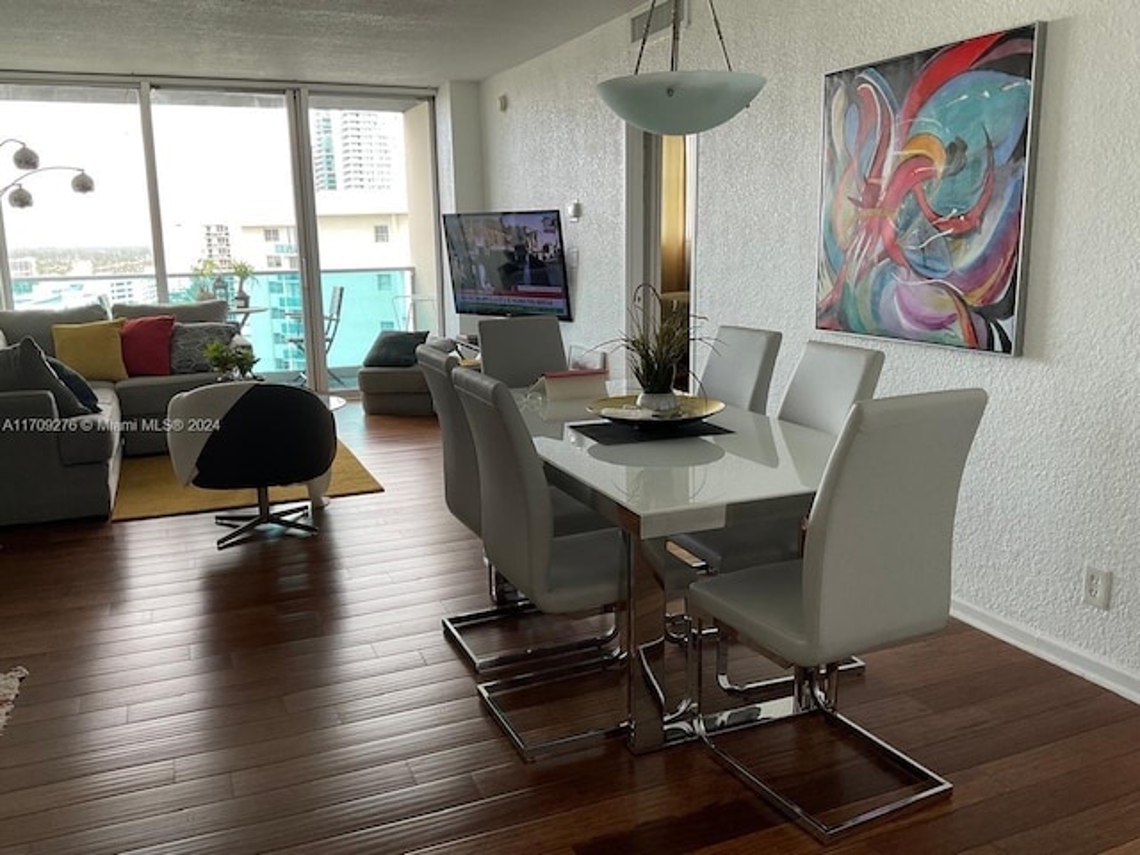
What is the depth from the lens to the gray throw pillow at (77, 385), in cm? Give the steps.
Edges: (51, 356), (99, 413)
Real size across the line of sight ≈ 38.6 cm
Size in pixels = √((99 − 51)² + (413 − 356)²) = 75 px
Focal length ≈ 950 px
Depth = focal length × real size ÷ size in pixels = 950 × 38.6 ÷ 75 = 488.9 cm
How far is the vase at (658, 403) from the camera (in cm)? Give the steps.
Edges: (636, 403), (679, 401)
Real size across the line of sight ≈ 13.8 cm
Size in pixels = √((679 − 636)² + (403 − 401)²) = 43 px
Depth = focal length × real size ÷ size in pixels = 950 × 13.8 ÷ 43 = 304.9 cm
